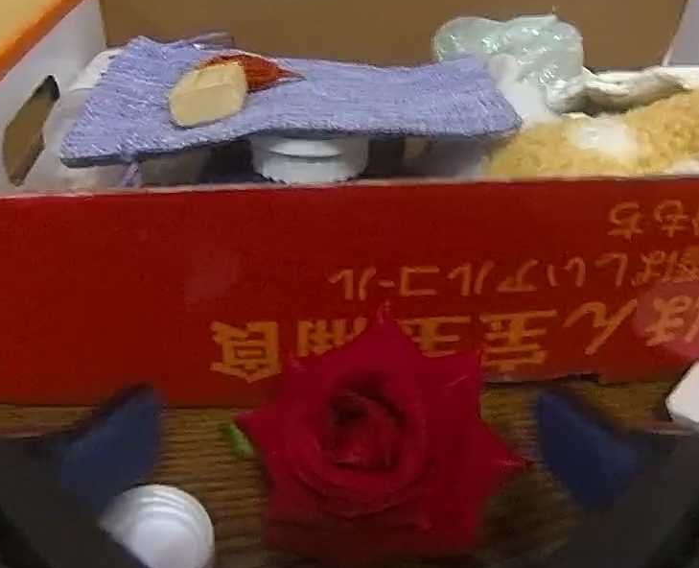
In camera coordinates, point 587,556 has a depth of 70 mm.
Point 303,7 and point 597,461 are 287 mm apart.
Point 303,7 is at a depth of 339 mm.
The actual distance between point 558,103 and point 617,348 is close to 84 mm.
